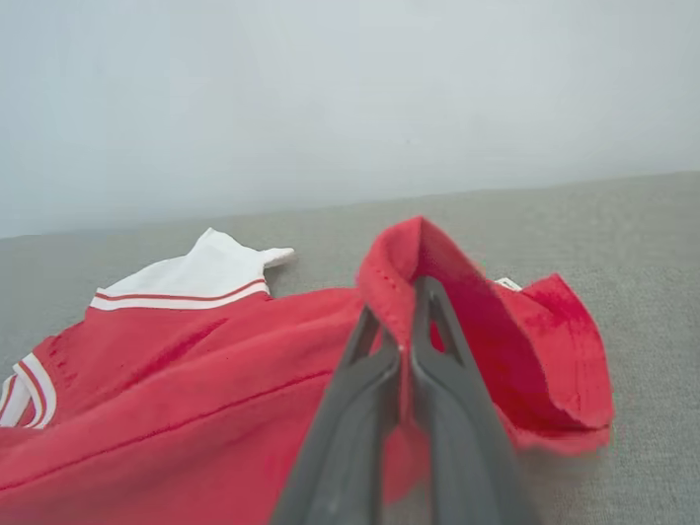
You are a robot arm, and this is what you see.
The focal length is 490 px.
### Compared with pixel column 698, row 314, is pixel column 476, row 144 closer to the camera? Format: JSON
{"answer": false}

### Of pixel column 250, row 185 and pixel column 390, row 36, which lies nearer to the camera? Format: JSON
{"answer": "pixel column 390, row 36"}

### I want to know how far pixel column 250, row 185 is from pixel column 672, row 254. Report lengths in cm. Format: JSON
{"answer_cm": 53.3}

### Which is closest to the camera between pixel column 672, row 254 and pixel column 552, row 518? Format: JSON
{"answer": "pixel column 552, row 518"}

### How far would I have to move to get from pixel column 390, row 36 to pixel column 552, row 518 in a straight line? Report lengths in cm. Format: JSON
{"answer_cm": 49.5}

